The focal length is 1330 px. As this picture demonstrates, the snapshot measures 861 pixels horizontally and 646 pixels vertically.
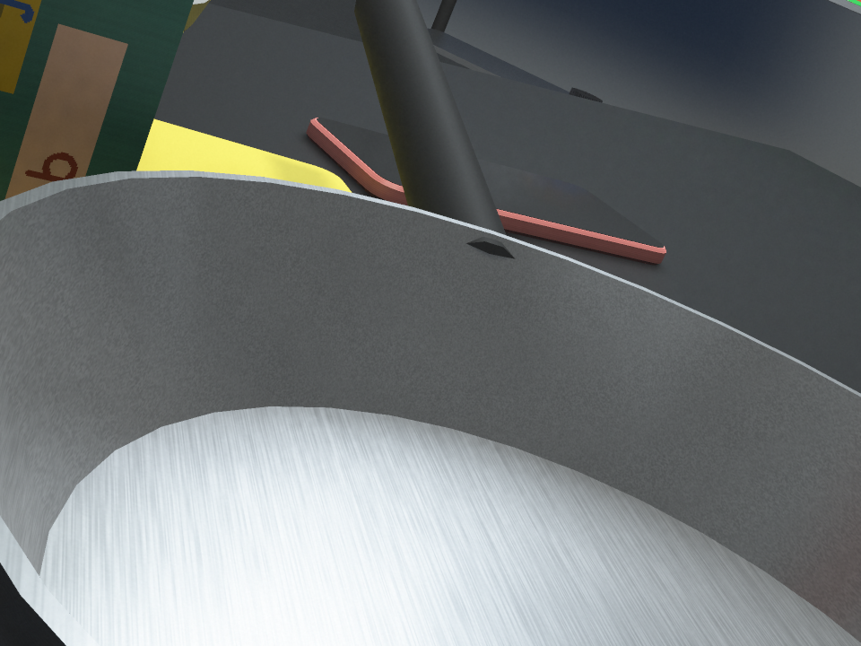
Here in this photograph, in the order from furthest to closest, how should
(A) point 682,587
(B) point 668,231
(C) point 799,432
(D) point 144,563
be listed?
(B) point 668,231, (C) point 799,432, (A) point 682,587, (D) point 144,563

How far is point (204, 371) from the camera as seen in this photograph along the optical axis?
0.266 meters

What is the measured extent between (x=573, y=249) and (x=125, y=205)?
0.316 metres

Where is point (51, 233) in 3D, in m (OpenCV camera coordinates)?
(-0.064, -0.015, 0.223)

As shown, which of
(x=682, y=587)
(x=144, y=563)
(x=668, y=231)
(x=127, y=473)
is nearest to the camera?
(x=144, y=563)

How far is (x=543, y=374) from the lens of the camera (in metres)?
0.317

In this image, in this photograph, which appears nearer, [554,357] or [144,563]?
[144,563]

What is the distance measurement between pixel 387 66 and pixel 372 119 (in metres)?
0.218

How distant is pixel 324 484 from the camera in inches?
10.20

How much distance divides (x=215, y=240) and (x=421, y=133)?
10.6cm

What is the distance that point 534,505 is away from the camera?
0.288 meters

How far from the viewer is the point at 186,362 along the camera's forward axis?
0.261 meters

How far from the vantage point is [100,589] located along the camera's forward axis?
0.656ft

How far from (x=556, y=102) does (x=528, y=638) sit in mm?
706

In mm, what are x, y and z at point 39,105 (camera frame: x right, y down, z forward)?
(-79, -44, 268)

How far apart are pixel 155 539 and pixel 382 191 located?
0.284 m

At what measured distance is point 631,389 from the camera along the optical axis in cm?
32.0

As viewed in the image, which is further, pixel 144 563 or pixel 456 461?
pixel 456 461

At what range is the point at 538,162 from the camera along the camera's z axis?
682 millimetres

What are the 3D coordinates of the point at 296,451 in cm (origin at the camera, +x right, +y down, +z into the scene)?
(-2.7, 2.6, 26.7)

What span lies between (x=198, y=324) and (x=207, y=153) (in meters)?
0.198

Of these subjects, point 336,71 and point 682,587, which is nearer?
point 682,587

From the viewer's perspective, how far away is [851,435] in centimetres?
31.1
